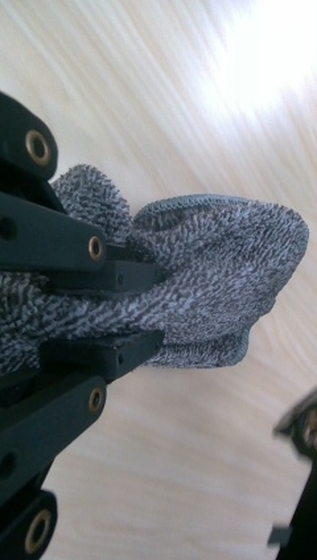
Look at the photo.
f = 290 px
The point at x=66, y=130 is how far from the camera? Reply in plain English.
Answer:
It's about 14.2 centimeters away.
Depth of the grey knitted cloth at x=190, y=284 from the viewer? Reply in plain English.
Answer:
Around 9.3 centimeters.
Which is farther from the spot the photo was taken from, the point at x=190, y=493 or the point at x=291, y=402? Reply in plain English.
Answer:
I think the point at x=291, y=402.
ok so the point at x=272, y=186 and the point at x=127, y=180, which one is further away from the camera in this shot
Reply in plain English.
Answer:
Looks like the point at x=272, y=186.
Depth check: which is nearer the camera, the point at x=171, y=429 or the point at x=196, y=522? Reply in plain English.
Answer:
It's the point at x=171, y=429.
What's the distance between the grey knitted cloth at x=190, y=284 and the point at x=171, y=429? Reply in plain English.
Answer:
I'd say 15.9 centimeters.
